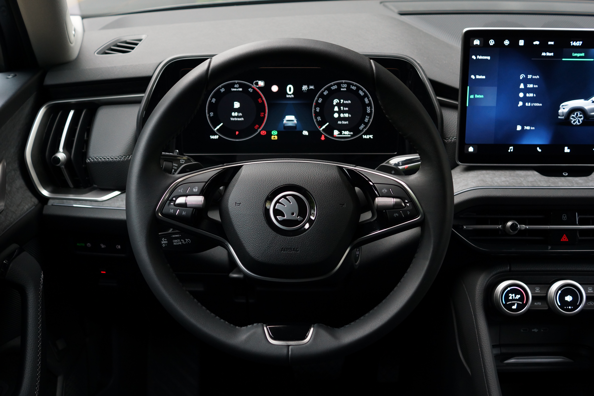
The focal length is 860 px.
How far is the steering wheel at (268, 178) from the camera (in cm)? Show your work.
Edges: (125, 200), (452, 200)
True size ≈ 37.8 cm
Size in the image = 452 − 125 = 327 px
Distance from the camera = focal length × true size ÷ size in the image = 860 × 37.8 ÷ 327 = 99.4 cm
